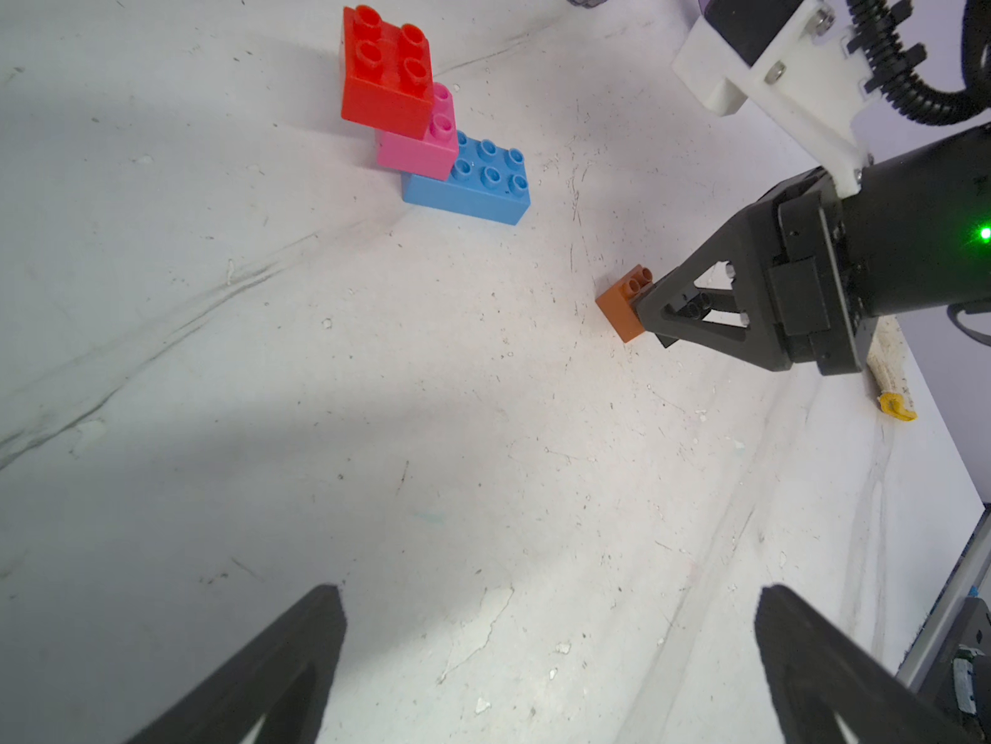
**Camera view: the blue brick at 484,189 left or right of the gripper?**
left

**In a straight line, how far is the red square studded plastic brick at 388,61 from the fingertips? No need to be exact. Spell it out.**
one hundred eighty-four millimetres

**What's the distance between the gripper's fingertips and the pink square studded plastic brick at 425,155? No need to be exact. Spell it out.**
one hundred seventy-five millimetres

